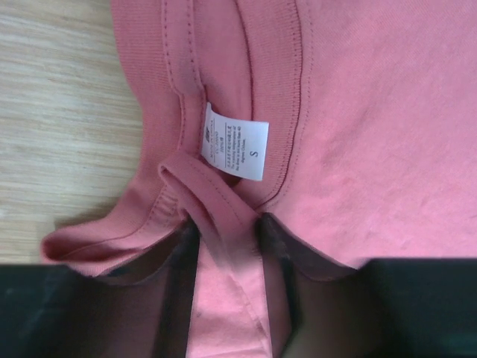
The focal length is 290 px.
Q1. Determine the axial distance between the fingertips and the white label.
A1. approx. 0.9 cm

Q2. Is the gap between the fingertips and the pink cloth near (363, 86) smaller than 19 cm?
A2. yes

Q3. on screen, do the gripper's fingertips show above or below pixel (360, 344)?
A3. above

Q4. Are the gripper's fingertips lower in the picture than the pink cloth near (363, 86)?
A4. yes

